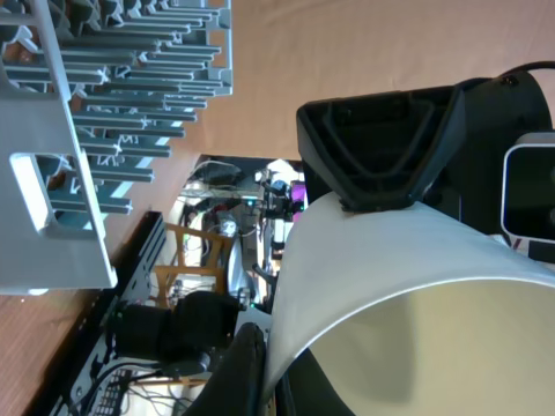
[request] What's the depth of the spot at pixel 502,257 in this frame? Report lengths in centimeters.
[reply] 7.4
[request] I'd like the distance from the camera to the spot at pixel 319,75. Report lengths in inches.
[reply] 30.7
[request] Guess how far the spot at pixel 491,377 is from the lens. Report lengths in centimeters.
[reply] 10.5
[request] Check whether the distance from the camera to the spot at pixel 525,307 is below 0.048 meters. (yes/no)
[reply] No
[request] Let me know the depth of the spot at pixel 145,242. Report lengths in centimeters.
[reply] 54.0
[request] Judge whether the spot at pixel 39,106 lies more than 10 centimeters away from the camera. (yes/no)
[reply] Yes
